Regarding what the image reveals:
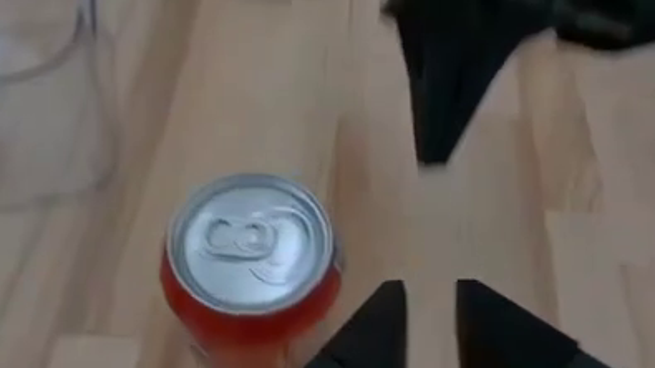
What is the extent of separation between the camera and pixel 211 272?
0.17 m

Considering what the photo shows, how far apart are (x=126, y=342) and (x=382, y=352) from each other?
0.24m

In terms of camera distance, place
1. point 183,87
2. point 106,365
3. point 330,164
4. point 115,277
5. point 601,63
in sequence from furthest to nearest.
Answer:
point 601,63 > point 183,87 > point 330,164 > point 115,277 > point 106,365

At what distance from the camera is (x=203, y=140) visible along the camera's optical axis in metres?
0.36

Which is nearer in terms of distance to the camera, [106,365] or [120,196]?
[106,365]

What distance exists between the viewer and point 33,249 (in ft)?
1.01

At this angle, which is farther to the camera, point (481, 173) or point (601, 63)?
point (601, 63)

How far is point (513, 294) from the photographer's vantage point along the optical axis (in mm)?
311

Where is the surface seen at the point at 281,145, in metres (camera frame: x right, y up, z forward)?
(-0.029, 0.025, 0.358)

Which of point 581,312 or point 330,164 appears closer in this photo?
point 581,312

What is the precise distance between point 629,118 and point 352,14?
0.758 feet

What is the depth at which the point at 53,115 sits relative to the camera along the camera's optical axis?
35.7cm

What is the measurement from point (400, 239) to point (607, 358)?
0.14 meters

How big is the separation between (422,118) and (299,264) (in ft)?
0.33

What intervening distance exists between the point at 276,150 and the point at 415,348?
154 millimetres

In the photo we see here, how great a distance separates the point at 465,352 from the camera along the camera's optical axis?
92 mm

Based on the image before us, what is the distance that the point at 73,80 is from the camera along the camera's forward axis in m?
0.37

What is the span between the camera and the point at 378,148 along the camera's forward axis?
0.36 meters

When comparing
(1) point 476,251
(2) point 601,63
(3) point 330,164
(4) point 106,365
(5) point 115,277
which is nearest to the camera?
(4) point 106,365

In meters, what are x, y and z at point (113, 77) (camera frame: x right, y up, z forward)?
(-0.143, 0.071, 0.378)

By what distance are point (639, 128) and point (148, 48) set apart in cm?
36.7

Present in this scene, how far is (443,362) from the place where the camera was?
0.939 ft

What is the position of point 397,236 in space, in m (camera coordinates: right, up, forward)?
(0.043, -0.032, 0.327)
